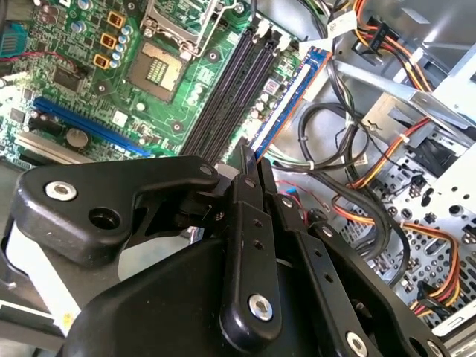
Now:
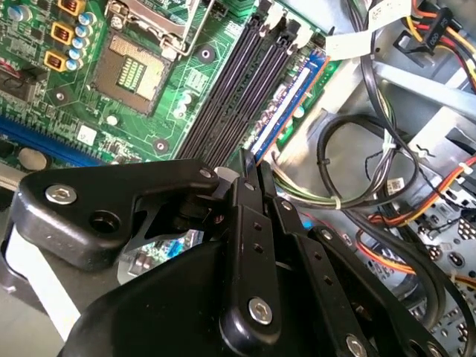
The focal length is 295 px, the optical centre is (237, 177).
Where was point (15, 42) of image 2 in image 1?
[71, 47]
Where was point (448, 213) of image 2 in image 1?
[403, 180]
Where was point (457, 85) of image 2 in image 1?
[401, 80]
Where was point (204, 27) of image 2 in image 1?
[212, 36]
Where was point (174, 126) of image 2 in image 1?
[188, 111]
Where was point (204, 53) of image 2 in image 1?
[212, 55]
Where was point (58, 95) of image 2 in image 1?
[100, 87]
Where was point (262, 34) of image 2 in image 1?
[255, 41]
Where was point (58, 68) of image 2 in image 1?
[103, 66]
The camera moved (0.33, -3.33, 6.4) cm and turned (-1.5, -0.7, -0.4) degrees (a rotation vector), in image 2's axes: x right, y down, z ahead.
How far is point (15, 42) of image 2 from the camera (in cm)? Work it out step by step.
Same point in image 1: (71, 47)
Lens distortion: small
Without the rotation = (71, 47) rotated by (1.5, 0.7, 0.4) degrees = (75, 37)
Shift in x = 75 - 15 = 60 px
Pixels from centre = 75 - 237 = -162 px
Depth = (focal length · move right - pixels from centre · move ahead) / shift = (295 · 0.33 - (-162) · 6.4) / 60 = (97.35 - (-1036.8)) / 60 = 1134.15 / 60 = 18.9 cm
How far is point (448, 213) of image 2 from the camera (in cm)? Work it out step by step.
Same point in image 1: (403, 180)
Lens distortion: small
Without the rotation = (403, 180) rotated by (1.5, 0.7, 0.4) degrees = (408, 173)
Shift in x = 408 - 448 = -40 px
Pixels from centre = 408 - 237 = 171 px
Depth = (focal length · move right - pixels from centre · move ahead) / shift = (295 · 0.33 - 171 · 6.4) / (-40) = (97.35 - 1094.4) / (-40) = -997.05 / (-40) = 24.9 cm
